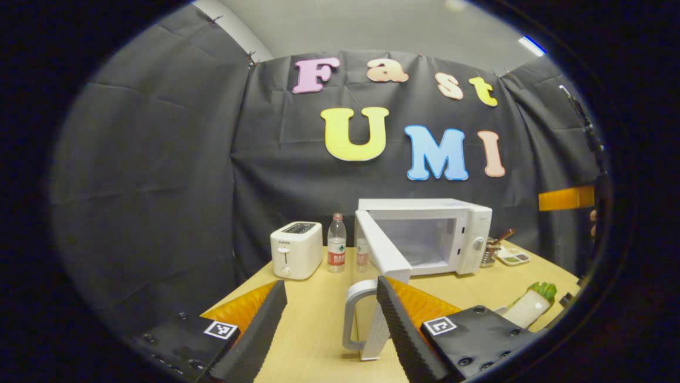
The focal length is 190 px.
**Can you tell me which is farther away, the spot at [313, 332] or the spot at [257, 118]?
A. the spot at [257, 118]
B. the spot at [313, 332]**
A

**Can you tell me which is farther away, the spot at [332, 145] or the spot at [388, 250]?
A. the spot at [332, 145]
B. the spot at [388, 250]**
A

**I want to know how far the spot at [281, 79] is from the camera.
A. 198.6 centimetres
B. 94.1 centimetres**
B

